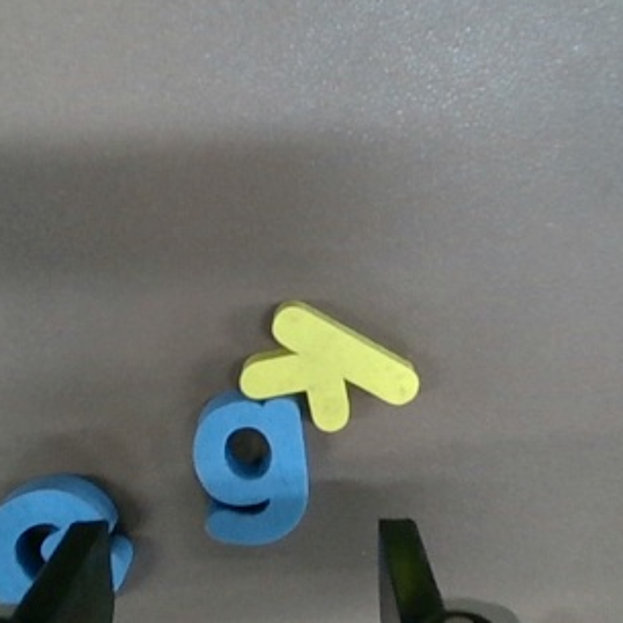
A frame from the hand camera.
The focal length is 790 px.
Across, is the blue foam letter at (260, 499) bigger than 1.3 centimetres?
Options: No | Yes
Yes
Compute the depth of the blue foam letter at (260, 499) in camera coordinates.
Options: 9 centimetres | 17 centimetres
17 centimetres
